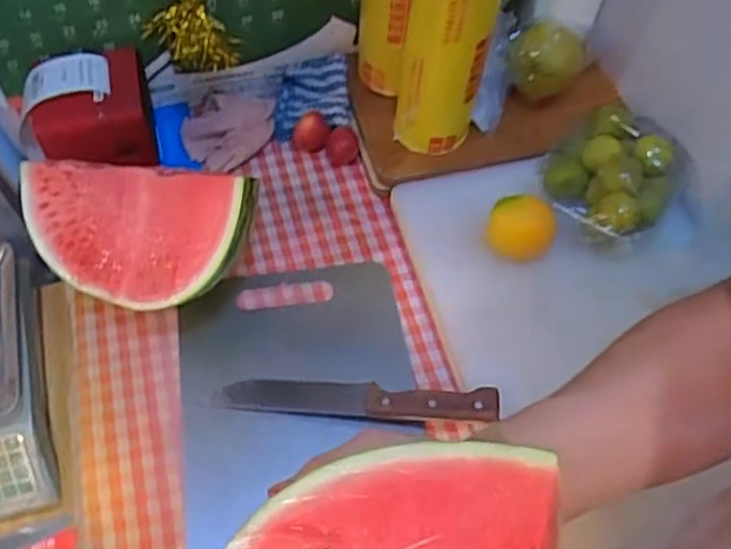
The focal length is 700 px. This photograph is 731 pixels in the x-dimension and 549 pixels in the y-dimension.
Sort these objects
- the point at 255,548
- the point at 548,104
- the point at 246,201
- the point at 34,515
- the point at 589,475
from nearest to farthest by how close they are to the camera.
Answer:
1. the point at 255,548
2. the point at 589,475
3. the point at 246,201
4. the point at 34,515
5. the point at 548,104

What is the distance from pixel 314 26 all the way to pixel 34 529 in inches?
26.78

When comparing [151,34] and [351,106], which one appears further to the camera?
[351,106]

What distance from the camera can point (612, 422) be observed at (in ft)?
1.365

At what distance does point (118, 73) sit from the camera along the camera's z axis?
31.23 inches

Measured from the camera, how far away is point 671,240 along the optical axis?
787 millimetres

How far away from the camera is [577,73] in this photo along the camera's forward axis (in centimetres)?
85.8

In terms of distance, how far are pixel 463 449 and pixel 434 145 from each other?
53.5 centimetres

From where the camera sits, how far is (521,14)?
2.754ft

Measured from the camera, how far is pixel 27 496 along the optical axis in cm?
75.4

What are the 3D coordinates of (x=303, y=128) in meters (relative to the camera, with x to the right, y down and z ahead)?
(-0.076, -0.178, 0.856)

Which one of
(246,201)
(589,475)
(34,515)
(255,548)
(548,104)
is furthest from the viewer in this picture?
(548,104)

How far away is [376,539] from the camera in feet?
1.020

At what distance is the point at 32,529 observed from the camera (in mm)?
779

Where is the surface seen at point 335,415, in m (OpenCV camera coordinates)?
(-0.030, 0.136, 0.679)

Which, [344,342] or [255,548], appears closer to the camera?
[255,548]

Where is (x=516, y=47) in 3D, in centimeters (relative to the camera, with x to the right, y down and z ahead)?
(16.7, -25.4, 81.4)

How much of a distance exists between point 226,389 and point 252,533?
0.372m

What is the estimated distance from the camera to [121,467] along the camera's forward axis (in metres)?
0.654

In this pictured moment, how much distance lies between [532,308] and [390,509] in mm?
479

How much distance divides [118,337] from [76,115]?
24.4 centimetres

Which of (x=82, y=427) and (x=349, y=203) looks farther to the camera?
(x=349, y=203)

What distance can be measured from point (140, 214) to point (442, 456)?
44.7 centimetres
